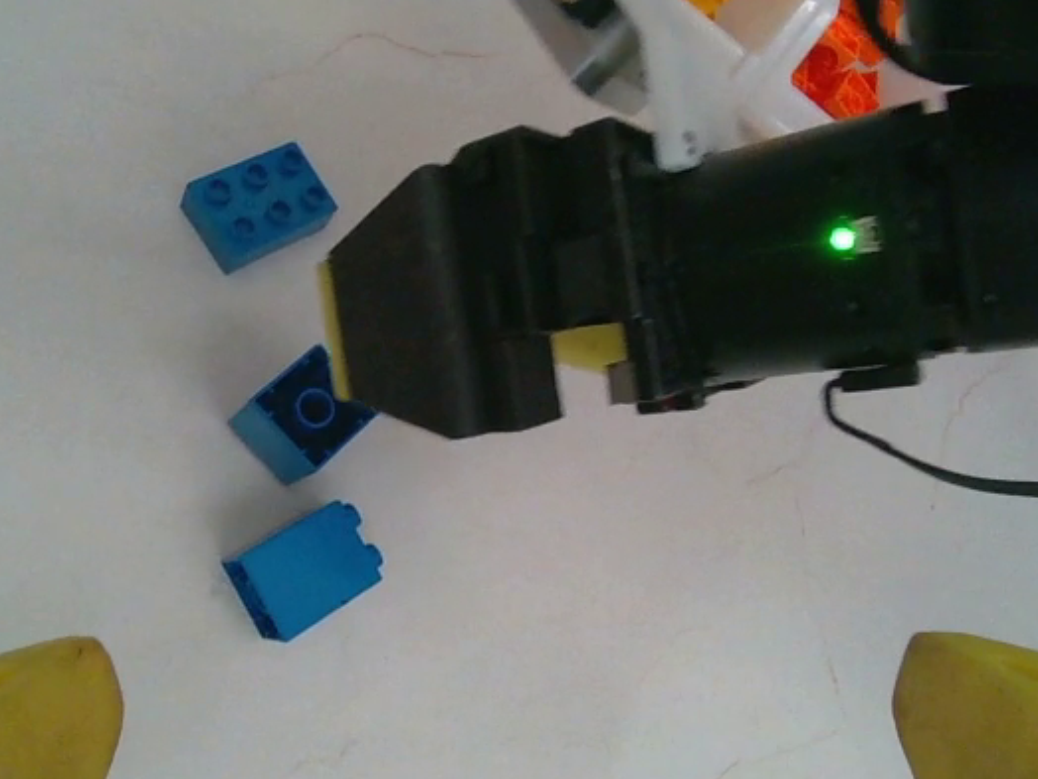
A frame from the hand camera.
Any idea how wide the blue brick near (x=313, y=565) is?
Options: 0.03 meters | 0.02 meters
0.03 meters

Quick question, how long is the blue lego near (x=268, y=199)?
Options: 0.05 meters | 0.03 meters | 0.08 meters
0.05 meters

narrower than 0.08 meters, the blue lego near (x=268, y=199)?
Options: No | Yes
Yes

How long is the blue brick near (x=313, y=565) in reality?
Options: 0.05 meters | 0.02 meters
0.05 meters

